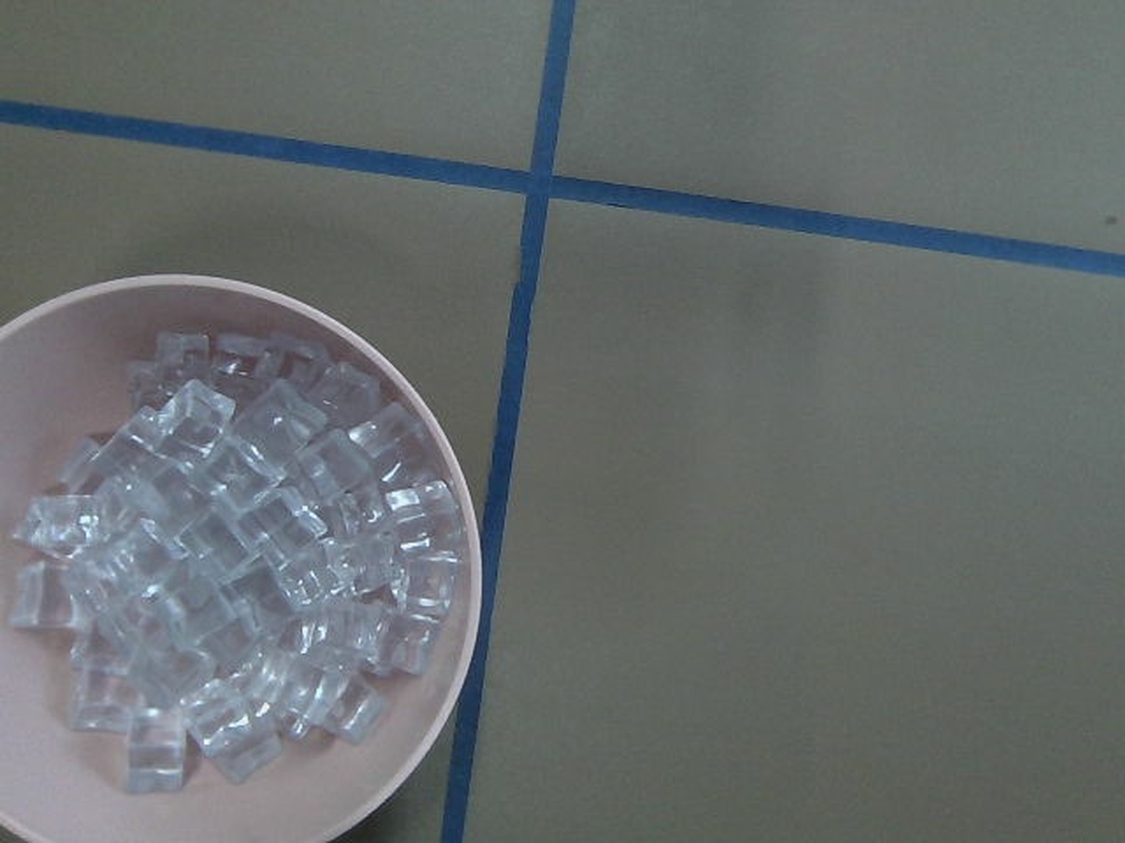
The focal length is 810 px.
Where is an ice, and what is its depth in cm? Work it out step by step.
Position in the image: (159, 738)
Endpoints: (155, 708), (155, 791)
Apparent span = 791 - 708 = 83 px
Real span ≈ 3.0 cm
Distance = focal length · real span / apparent span = 810 · 3.0 / 83 = 29.3 cm
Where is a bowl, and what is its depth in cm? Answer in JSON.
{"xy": [64, 352], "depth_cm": 29.0}
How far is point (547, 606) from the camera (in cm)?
36.8
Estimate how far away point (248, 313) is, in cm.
29.2
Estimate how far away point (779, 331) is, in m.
0.369
